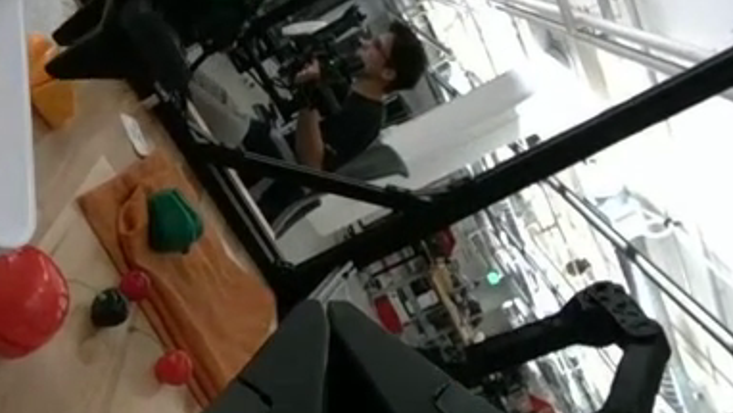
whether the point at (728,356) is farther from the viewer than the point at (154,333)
Yes.
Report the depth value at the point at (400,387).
7.4 cm.
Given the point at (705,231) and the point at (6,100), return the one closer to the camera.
The point at (6,100).
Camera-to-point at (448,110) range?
375.6 cm.
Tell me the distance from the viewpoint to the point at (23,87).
25.7 cm.
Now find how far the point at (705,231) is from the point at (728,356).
75.6 cm.
